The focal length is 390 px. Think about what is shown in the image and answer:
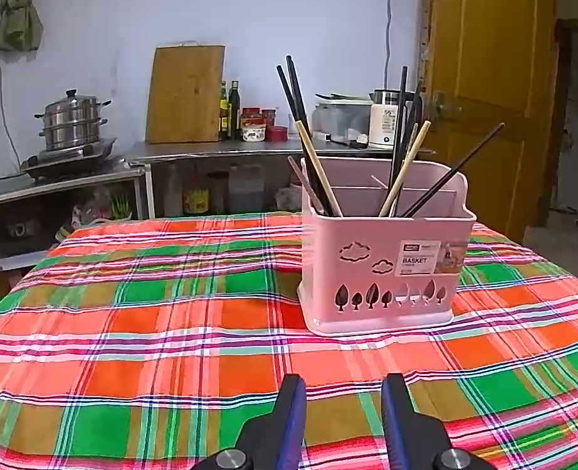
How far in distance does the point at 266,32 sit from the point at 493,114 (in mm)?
1142

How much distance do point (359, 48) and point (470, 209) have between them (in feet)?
3.22

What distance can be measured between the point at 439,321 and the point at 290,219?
13.87 inches

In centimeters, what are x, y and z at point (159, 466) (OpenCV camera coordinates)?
(-8.5, 13.7, 19.7)

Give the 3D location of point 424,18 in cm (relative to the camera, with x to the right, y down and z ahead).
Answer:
(66.3, -118.1, 173.4)

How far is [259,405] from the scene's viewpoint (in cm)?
25.0

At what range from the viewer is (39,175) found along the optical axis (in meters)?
1.16

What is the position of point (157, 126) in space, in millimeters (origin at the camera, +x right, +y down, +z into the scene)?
(-589, -485, 1592)

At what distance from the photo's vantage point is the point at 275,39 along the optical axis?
1629 mm

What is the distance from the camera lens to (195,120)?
5.248 feet

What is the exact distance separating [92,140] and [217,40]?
0.70 metres

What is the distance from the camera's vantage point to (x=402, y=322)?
339mm

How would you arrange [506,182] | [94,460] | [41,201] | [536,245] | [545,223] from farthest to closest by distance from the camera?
[545,223] → [536,245] → [506,182] → [41,201] → [94,460]

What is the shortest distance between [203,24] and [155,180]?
2.574 feet

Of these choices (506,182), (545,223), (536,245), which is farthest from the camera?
(545,223)

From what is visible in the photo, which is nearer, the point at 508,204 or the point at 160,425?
the point at 160,425

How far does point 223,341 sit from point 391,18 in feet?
6.30

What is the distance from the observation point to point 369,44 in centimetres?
173.2

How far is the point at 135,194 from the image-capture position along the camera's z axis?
1324 mm

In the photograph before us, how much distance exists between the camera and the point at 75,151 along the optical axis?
1190 millimetres

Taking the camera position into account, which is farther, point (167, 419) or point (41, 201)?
point (41, 201)

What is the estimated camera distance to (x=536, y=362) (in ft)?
0.90
